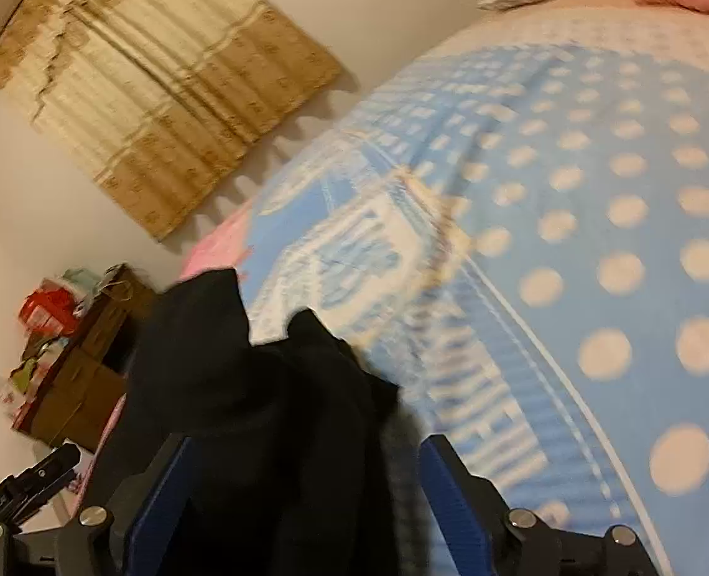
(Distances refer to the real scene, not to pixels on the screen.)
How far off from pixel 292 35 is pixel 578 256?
186.2 centimetres

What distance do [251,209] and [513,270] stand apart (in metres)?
0.905

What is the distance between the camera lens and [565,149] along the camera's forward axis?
0.911 ft

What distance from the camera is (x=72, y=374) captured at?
132.7cm

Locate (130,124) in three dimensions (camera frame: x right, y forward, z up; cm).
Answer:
(-113.2, 164.8, 91.4)

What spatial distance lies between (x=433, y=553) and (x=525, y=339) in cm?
11.9

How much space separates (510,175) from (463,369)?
19.3 cm

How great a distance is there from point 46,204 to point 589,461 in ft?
8.770

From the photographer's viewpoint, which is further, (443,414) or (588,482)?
(443,414)

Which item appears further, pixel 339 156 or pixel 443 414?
pixel 339 156

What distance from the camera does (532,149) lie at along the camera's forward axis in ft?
1.021

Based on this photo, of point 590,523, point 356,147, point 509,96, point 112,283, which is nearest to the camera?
point 590,523

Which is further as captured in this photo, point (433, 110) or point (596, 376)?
point (433, 110)

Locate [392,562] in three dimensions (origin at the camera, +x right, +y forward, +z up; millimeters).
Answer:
(21, 139, -120)

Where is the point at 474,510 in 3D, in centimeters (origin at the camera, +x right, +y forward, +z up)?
(2.8, 7.2, -4.8)

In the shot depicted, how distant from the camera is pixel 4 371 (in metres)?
1.421

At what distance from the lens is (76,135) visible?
1606mm

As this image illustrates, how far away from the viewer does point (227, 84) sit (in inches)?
64.42

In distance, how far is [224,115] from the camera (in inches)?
67.10

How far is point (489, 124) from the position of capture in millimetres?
399

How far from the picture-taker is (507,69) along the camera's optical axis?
49.8 centimetres

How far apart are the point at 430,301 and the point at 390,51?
72.96 inches

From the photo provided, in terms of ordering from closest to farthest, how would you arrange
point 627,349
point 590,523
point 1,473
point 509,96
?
point 590,523 → point 627,349 → point 509,96 → point 1,473
